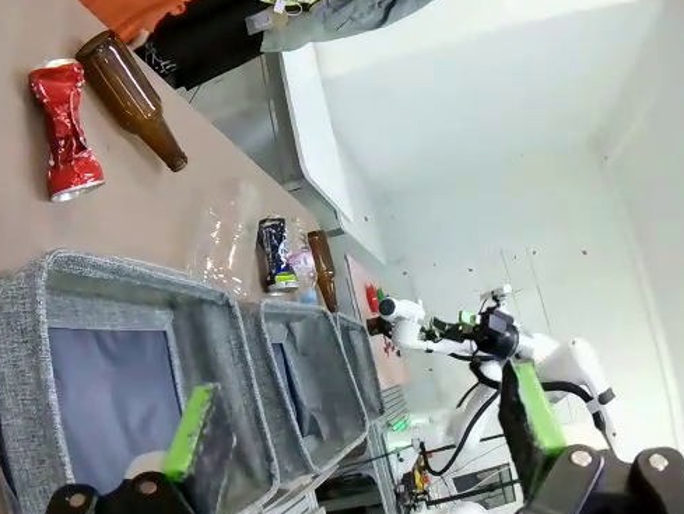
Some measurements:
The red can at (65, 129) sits thirty-eight centimetres from the camera.
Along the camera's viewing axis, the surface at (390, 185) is three hundred forty-five centimetres out.
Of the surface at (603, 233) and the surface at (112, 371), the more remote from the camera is the surface at (603, 233).
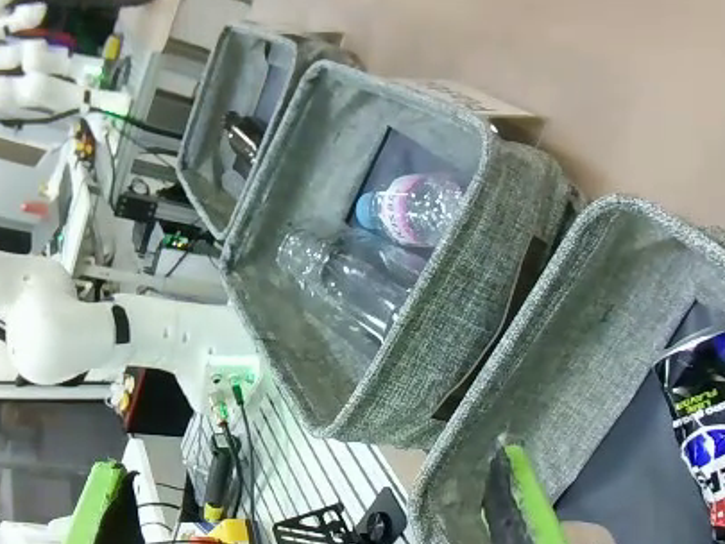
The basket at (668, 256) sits thirty-three centimetres from the camera.
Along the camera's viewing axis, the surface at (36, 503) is three hundred forty-eight centimetres out.
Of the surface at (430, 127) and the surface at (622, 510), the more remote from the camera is the surface at (430, 127).
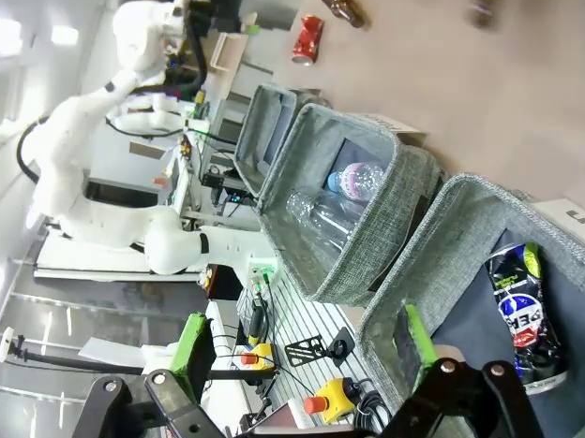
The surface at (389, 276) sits thirty-three centimetres from the camera.
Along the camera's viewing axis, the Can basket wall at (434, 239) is thirty-two centimetres out.
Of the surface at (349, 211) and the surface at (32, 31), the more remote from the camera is the surface at (32, 31).
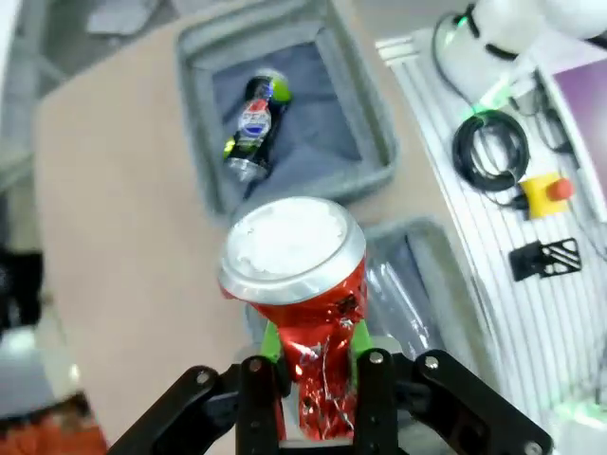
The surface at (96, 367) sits forty-two centimetres from the camera.
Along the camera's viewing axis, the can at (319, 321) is twelve centimetres out.
